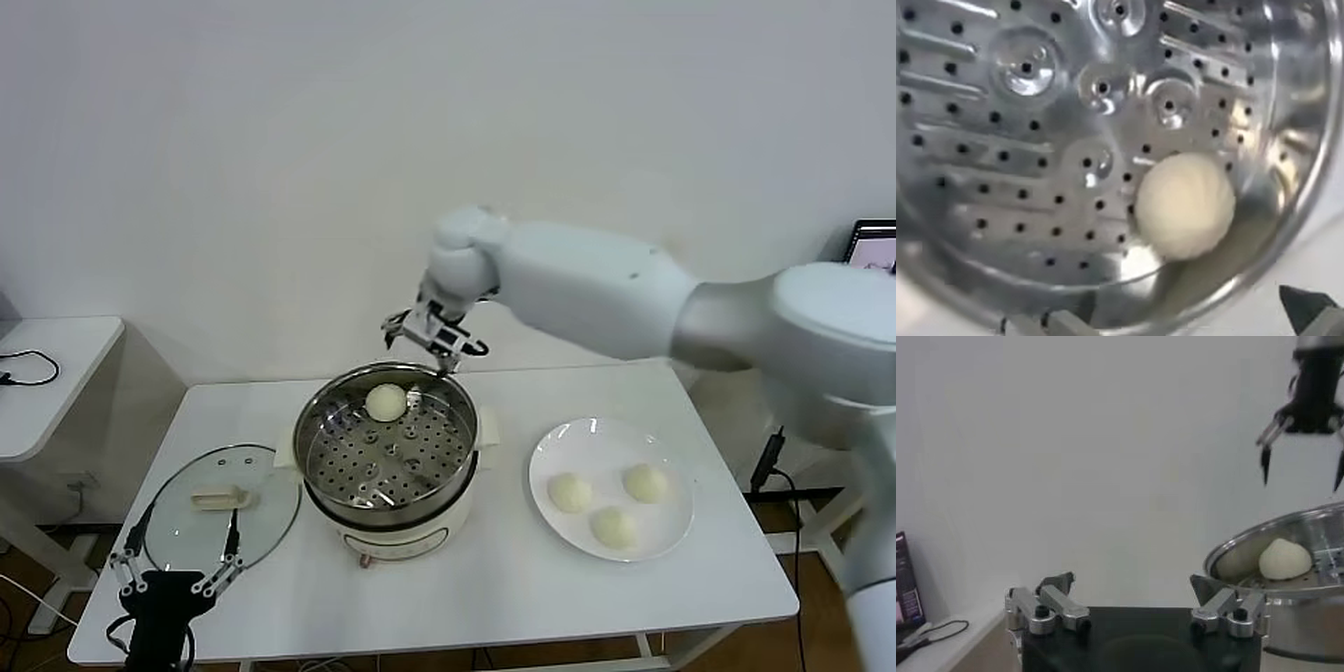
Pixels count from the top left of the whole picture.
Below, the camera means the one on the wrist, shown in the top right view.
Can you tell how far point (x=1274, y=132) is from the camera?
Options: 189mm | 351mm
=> 351mm
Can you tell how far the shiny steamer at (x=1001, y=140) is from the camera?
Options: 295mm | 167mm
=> 295mm
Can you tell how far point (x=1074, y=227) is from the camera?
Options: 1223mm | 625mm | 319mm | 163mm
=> 319mm
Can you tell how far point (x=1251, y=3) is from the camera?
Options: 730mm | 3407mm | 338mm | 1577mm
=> 338mm
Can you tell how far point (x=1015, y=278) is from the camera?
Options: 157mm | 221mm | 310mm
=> 310mm
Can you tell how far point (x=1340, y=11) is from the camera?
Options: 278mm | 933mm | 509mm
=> 278mm
